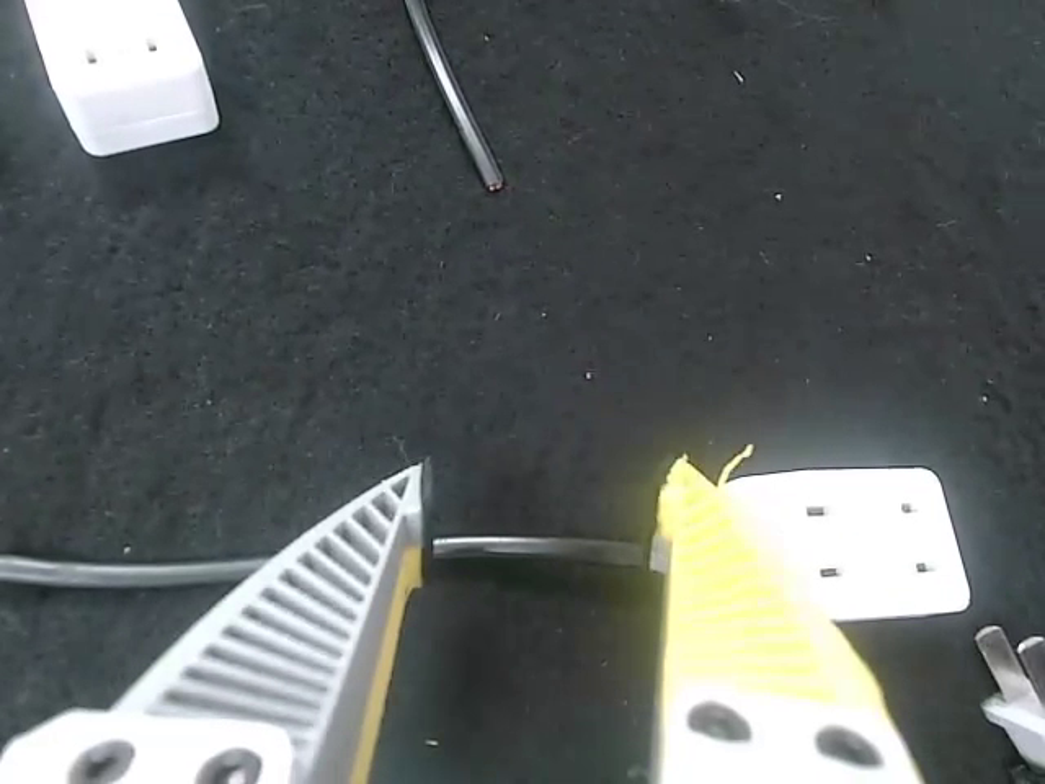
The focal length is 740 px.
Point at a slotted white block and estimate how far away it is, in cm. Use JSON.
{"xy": [121, 57], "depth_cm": 15.5}
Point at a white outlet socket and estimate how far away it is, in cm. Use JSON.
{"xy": [869, 539], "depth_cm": 14.8}
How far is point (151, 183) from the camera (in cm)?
17.1
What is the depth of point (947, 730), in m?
0.156
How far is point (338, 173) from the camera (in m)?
0.181
